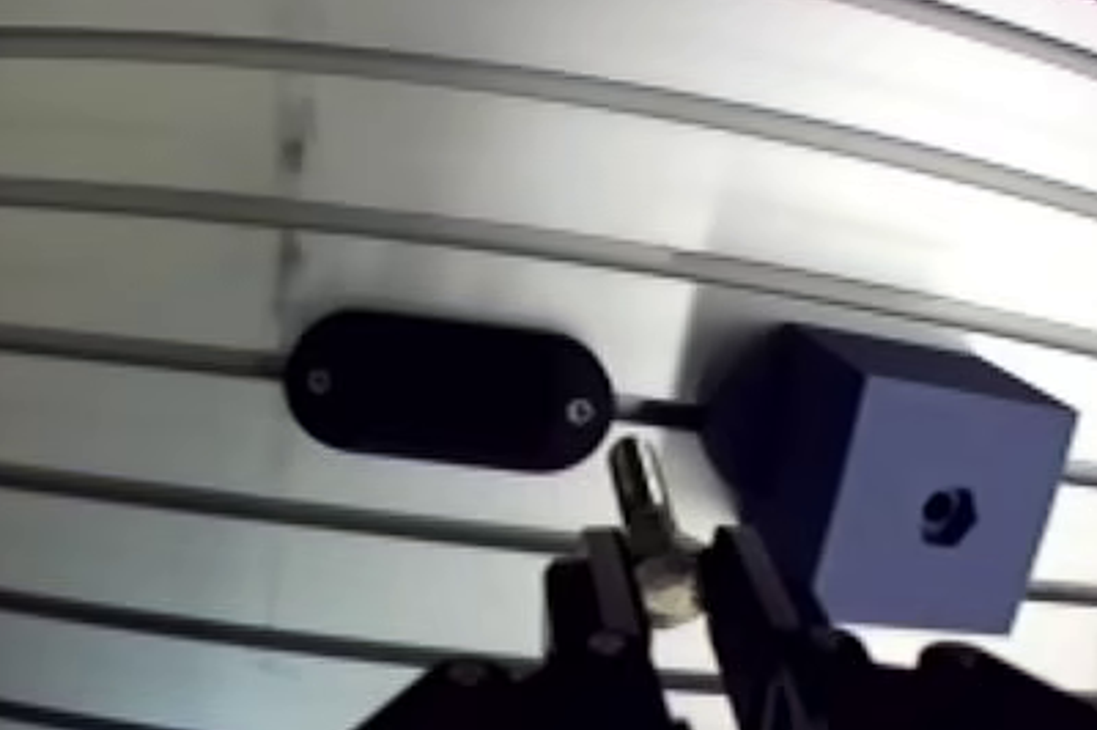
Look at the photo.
Q1. Longest side of the black oval holder at pixel <448, 391> — how long (centimetres)? Round it.
A1. 11 centimetres

Q2. the black oval holder at pixel <448, 391>, width
Measure in centimetres. Round it.
A2. 5 centimetres

Q3. Could you work out the distance between the black oval holder at pixel <448, 391> and the blue cube at pixel <900, 476> (centimetres)? Round it.
A3. 14 centimetres

Q4. How far is the black oval holder at pixel <448, 391> from me, looking through this camera (centimetres)? Round it.
A4. 33 centimetres

